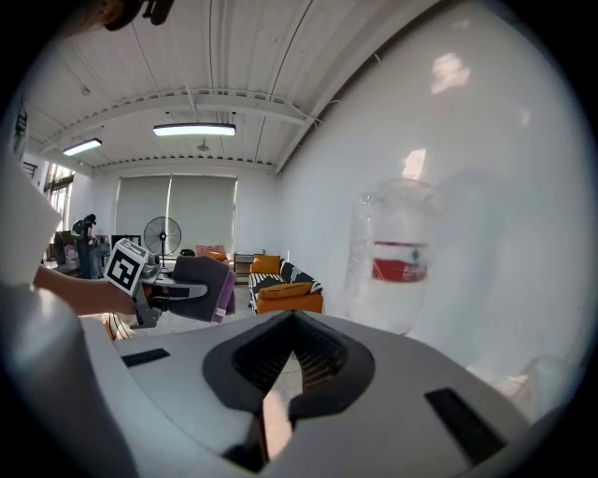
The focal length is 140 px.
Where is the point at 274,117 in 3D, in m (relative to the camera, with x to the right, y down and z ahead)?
(-0.290, -1.590, 1.470)

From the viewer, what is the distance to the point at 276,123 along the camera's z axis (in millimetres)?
1790

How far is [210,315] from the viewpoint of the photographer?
24.9 cm

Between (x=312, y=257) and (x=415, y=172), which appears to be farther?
(x=312, y=257)

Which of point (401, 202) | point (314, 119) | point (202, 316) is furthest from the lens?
point (314, 119)

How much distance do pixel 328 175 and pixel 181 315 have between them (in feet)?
5.201

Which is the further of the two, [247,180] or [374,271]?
[247,180]

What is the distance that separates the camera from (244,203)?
123.37 inches

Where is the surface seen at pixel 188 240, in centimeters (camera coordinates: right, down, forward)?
(-253.7, 1.2, 282.5)

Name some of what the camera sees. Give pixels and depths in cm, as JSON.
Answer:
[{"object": "bottle", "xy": [394, 257], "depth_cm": 30.7}, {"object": "cloth", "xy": [214, 274], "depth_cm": 26.4}]

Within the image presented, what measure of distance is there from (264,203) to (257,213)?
1.006 ft

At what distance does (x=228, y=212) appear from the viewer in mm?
3116

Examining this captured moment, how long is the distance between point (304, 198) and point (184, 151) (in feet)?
9.123

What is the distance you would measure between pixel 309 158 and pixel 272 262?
1.935 m

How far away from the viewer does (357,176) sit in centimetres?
103.1

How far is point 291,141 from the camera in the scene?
2.041 metres

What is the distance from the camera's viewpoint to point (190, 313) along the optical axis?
0.227 meters

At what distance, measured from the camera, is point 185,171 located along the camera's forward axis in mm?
2600
